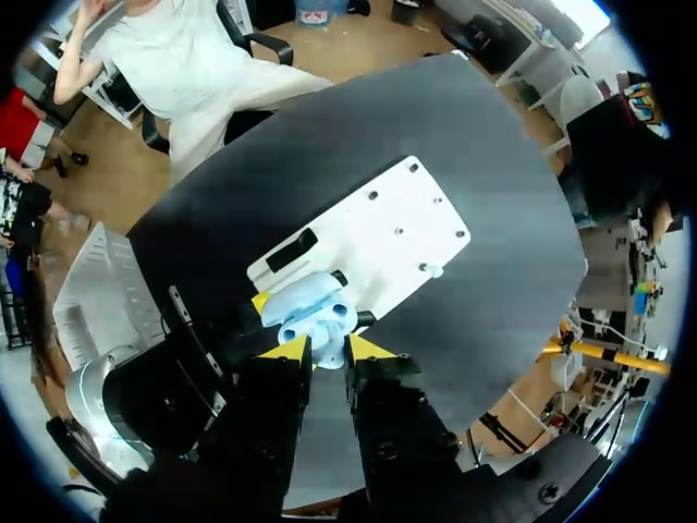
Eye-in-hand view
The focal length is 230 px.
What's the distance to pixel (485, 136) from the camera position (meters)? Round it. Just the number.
0.34
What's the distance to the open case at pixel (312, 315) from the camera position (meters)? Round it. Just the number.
0.12
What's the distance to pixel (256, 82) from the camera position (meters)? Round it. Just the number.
0.53
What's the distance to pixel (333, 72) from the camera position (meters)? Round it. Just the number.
1.12
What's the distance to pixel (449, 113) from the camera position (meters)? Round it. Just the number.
0.34
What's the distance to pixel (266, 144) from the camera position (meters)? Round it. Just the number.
0.31
